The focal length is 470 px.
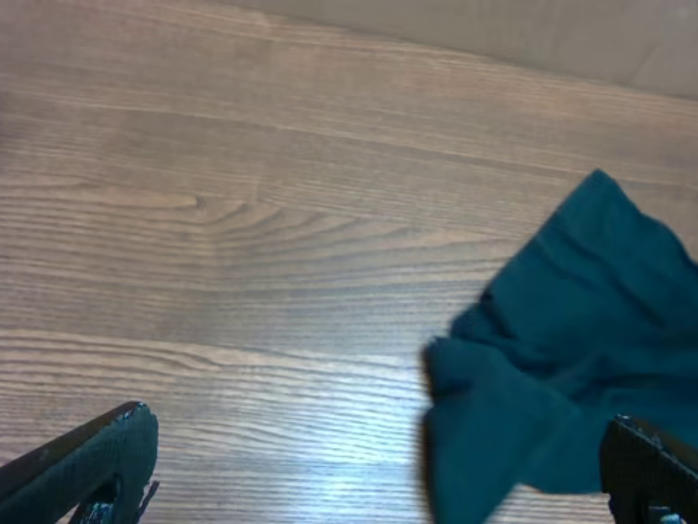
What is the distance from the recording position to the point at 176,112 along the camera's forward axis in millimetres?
430

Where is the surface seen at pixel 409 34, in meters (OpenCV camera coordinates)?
(0.069, -0.258, 0.529)

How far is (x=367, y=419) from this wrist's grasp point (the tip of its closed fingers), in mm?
240

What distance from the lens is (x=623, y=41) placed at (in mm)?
515

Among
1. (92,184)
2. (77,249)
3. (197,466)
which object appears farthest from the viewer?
(92,184)

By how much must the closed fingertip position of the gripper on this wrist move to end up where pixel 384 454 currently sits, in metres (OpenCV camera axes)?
(0.018, 0.095, 0.219)

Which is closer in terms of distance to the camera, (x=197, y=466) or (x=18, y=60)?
(x=197, y=466)

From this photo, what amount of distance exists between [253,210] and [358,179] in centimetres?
9.7

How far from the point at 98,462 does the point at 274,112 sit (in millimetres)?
407

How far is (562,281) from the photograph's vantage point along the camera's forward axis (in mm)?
404

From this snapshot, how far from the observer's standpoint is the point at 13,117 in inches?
15.79

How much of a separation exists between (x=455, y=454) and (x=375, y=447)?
0.053m

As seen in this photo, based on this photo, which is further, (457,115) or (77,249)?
(457,115)

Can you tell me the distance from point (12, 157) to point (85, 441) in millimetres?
390

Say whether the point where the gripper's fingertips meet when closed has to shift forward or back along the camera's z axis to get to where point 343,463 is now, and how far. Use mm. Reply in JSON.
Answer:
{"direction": "forward", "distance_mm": 213}

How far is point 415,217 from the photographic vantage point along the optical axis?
0.413 m

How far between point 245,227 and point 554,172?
1.023ft

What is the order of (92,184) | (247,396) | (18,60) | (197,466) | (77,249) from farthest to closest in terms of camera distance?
(18,60)
(92,184)
(77,249)
(247,396)
(197,466)

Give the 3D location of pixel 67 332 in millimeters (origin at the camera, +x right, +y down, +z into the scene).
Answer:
(-185, 47, 323)

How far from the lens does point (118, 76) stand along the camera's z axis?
0.440m

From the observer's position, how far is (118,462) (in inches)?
3.38

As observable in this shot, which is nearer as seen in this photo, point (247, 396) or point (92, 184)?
point (247, 396)

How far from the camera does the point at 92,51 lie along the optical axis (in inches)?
17.72

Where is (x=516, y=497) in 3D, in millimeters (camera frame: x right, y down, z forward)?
(114, 160, 312)

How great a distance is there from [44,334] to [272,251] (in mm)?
160

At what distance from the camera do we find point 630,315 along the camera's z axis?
0.397m

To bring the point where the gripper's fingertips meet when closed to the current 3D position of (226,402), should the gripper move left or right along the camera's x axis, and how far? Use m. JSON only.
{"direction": "left", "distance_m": 0.086}
